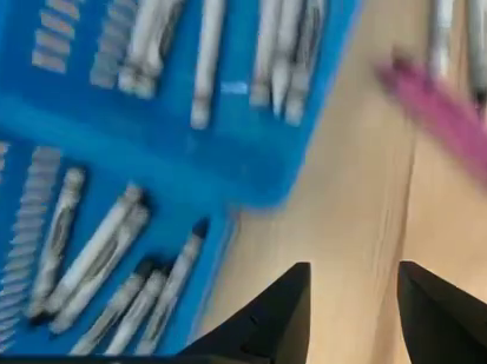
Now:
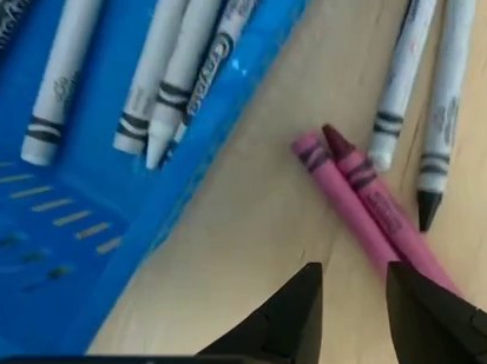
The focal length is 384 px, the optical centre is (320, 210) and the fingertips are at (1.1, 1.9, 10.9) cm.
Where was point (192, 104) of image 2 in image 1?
[299, 59]
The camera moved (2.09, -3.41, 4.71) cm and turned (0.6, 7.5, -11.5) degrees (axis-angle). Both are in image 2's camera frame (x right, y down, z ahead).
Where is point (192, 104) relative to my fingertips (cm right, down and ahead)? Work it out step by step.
Same point in image 1: (299, 59)
Lens distortion: small
With the camera's turn undone = (299, 59) rotated by (-0.6, -7.5, 11.5) degrees = (279, 56)
Shift in x = 279 − 192 = 87 px
Pixels from centre = 279 − 320 = -41 px
Depth = (focal length × move right − pixels from centre × move ahead) ÷ shift = (384 × 2.09 − (-41) × 4.71) ÷ 87 = (802.56 − (-193.11)) ÷ 87 = 995.67 ÷ 87 = 11.4 cm
Right of the camera = (x − centre x) × depth ÷ focal length = (192 − 320) × 11.4 ÷ 384 = -3.8 cm
Down from the camera = (y − centre y) × depth ÷ focal length = (104 − 210) × 11.4 ÷ 384 = -3.1 cm
Offset = (right, down, depth) − fingertips = (-3.8, -3.1, 11.4) − (1.1, 1.9, 10.9) = (-4.9, -5.0, 0.5) cm
Is that point where the fingertips would close? no
